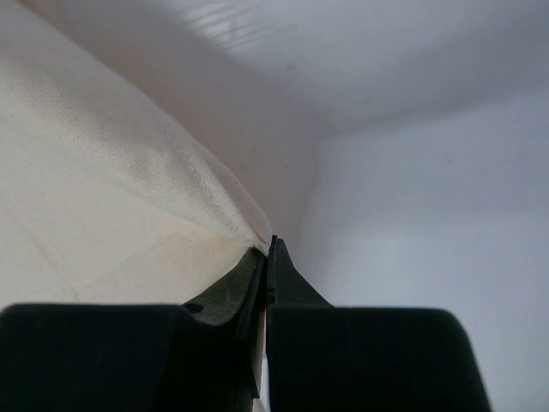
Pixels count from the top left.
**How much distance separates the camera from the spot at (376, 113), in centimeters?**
18.3 cm

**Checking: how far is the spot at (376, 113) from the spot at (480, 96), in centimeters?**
5.3 cm

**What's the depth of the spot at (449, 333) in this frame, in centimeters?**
3.2 cm

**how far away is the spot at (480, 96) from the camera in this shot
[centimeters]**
17.2 cm

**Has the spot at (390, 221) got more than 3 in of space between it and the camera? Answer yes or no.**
yes

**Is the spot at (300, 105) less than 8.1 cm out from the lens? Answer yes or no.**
no

